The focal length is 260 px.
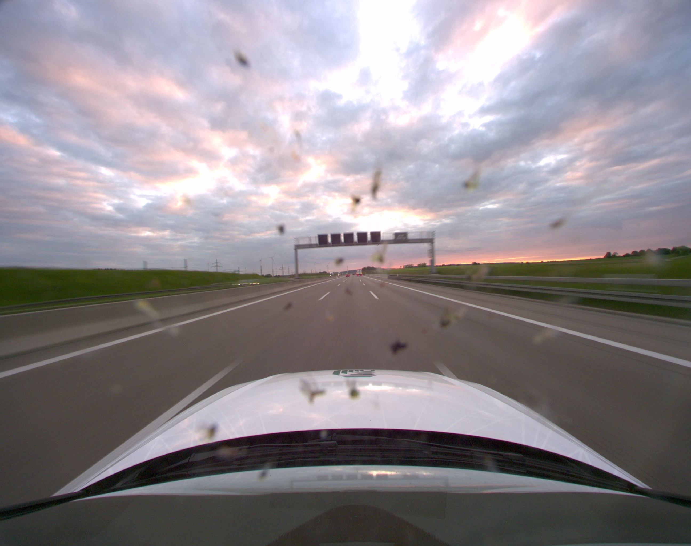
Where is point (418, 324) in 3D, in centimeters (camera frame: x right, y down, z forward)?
(213, 163, 803)

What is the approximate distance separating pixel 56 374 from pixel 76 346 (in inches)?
98.2

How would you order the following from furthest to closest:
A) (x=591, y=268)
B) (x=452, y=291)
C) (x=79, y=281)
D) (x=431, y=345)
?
(x=79, y=281), (x=452, y=291), (x=591, y=268), (x=431, y=345)

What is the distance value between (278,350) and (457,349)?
375 centimetres

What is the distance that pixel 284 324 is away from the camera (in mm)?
8516

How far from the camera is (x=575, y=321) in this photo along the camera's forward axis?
25.6ft

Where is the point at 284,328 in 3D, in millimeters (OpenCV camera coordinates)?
(-1977, 1691, 7813)

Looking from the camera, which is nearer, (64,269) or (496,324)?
(496,324)

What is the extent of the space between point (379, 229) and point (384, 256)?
12.3 feet

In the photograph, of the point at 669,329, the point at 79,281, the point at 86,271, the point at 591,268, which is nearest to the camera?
the point at 669,329

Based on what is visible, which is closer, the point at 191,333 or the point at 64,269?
the point at 191,333

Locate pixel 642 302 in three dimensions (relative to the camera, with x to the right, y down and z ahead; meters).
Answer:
(8.83, 0.94, 7.82)

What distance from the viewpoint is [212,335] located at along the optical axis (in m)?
7.11

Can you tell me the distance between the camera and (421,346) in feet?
18.3

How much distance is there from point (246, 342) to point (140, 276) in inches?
1727

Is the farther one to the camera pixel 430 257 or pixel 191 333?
pixel 430 257

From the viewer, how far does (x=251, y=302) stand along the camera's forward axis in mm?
16080

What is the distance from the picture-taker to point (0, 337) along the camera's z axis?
202 inches

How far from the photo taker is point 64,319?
6.27m

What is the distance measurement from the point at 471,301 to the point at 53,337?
607 inches

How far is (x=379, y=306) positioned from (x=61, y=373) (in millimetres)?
10211

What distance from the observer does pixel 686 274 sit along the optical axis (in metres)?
9.26

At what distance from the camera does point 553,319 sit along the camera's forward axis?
323 inches
